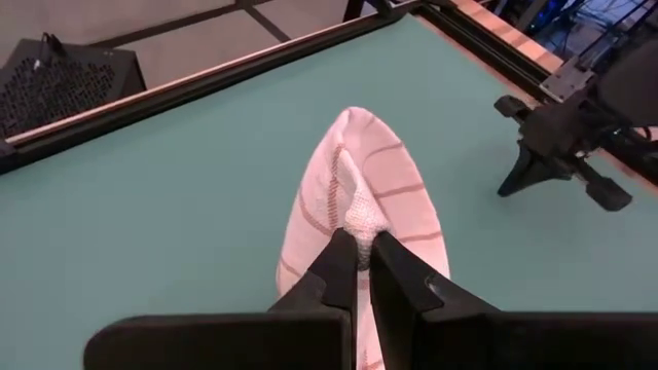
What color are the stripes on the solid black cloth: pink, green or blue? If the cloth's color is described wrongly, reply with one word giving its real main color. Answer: Pink
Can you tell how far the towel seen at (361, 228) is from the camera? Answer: roughly 0.100 m
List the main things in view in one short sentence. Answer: A pale pink striped cloth, a green tabletop with a dark frame, a black gripper in front, another dark robot arm at the right, and a dark perforated object at the upper left are in view.
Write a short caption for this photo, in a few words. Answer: Robot gripper holding a striped cloth
